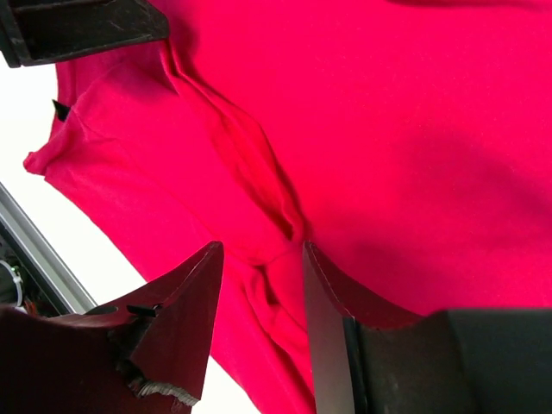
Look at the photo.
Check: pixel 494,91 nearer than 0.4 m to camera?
Yes
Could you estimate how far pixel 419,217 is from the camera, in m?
Roughly 0.176 m.
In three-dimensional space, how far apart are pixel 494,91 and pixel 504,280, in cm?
The distance is about 8.9 cm.
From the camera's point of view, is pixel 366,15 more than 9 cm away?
Yes
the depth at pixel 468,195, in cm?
The depth is 16.3 cm.
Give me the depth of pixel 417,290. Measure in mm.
About 184 mm from the camera.
